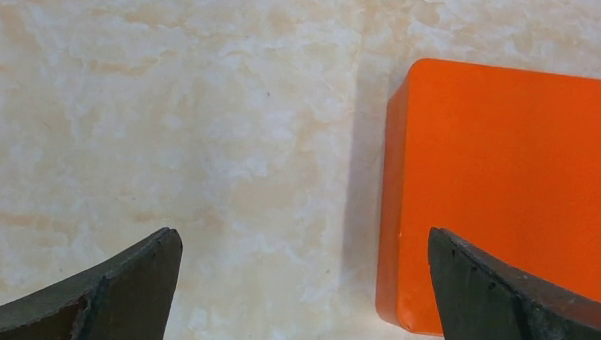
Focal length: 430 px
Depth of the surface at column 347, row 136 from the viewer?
379 mm
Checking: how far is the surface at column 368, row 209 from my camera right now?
365 mm
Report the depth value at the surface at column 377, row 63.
398 mm
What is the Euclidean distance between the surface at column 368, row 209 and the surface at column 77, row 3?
316 mm
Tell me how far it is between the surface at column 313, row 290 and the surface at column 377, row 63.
211 mm
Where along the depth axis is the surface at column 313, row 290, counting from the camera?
345 mm
